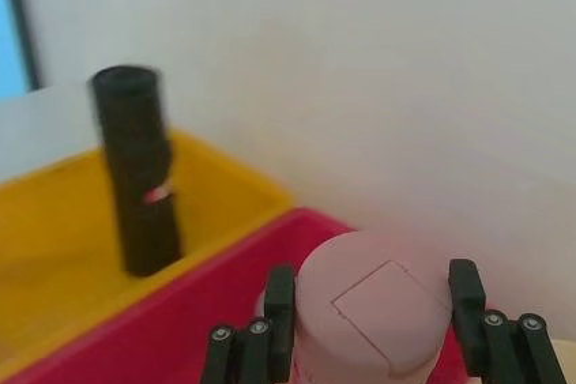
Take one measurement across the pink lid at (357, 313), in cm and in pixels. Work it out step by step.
True size: about 4.5 cm
Opposite edges: (297, 313), (450, 313)
Size in the image = 450 - 297 = 153 px
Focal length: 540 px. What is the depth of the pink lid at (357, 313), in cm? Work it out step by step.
Distance = focal length * true size / size in the image = 540 * 4.5 / 153 = 15.9 cm
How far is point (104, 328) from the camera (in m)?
0.286
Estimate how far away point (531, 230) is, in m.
0.361
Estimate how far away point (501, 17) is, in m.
0.321
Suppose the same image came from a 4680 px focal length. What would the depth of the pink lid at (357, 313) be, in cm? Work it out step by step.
Distance = focal length * true size / size in the image = 4680 * 4.5 / 153 = 137.6 cm
